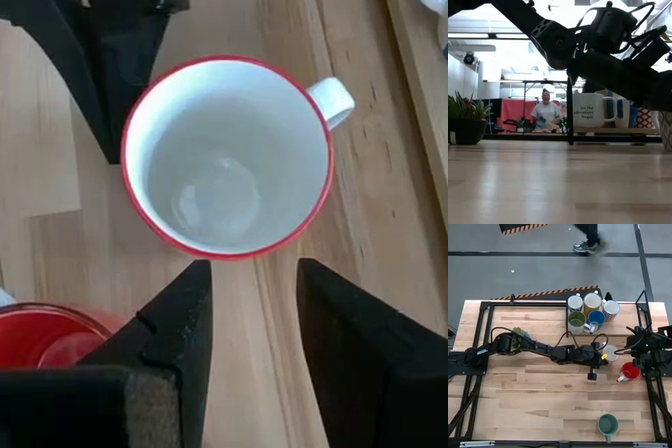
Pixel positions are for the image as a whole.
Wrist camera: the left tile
how far should the hand go to the side and up or down to be in front of the handle at (331, 93)
[A] left by 4.0 cm, then down by 3.3 cm
[B] right by 4.0 cm, then up by 3.3 cm
[C] right by 4.0 cm, then down by 3.3 cm
[D] left by 4.0 cm, then up by 3.3 cm
-> [B] right by 4.0 cm, then up by 3.3 cm
In the approach direction, what's the distance between the fingertips and the handle at (331, 93)?
[A] 10.4 cm
[B] 5.1 cm
-> [A] 10.4 cm
